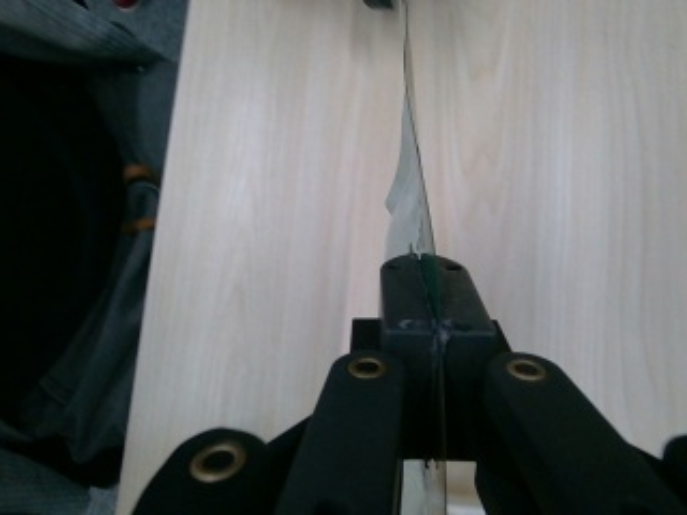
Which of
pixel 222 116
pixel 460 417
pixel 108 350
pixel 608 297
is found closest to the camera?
pixel 460 417

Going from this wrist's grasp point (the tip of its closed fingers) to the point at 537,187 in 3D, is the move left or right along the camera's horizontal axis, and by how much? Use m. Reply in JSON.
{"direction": "right", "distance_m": 0.131}

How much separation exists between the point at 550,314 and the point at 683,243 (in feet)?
0.37

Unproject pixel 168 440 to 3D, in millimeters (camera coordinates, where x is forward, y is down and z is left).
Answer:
(344, 133, 126)

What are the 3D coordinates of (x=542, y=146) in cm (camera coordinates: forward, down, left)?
(34.8, -8.5, -15.3)

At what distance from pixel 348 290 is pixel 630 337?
0.21m

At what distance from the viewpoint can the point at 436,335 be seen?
3.16 inches

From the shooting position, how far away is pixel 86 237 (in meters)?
0.43

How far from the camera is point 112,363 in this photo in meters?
0.45

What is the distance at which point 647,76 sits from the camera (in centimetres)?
34.8

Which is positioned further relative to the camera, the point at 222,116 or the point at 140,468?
the point at 222,116

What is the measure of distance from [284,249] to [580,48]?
0.28m

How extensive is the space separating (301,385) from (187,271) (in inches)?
4.82

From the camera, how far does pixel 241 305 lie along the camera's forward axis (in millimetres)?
354

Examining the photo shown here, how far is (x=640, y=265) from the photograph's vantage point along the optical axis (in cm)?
32.8

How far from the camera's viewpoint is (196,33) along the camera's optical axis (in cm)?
39.2

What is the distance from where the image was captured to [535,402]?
0.06 meters

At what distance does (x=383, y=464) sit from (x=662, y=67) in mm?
420

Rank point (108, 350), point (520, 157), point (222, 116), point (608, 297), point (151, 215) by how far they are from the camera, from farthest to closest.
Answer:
point (151, 215) > point (108, 350) > point (222, 116) > point (520, 157) > point (608, 297)

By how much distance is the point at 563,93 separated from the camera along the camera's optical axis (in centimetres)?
35.2

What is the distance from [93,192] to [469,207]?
0.34 m

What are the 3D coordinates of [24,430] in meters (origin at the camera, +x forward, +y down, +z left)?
(0.449, 0.161, 0.296)

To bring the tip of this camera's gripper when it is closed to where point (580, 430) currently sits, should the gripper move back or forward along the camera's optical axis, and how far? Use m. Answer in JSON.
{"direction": "back", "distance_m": 0.055}

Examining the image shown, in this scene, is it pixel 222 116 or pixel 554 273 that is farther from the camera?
pixel 222 116

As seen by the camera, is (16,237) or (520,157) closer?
(520,157)

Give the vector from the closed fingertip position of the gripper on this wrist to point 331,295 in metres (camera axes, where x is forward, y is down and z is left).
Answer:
(0.236, 0.019, 0.024)

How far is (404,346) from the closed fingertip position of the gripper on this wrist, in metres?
0.03
